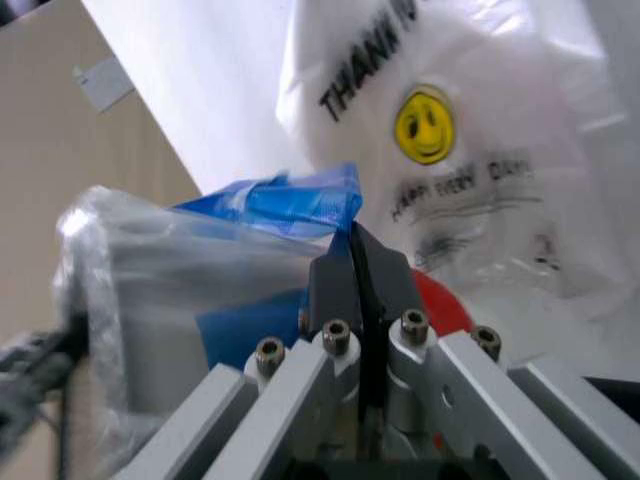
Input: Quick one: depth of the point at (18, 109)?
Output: 1.82 m
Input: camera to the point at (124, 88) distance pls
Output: 2.09 m
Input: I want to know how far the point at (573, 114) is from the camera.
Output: 0.19 m
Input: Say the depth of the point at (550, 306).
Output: 0.37 m
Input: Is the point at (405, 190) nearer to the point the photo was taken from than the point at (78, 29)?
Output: yes
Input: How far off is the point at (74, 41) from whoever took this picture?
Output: 2.00 m
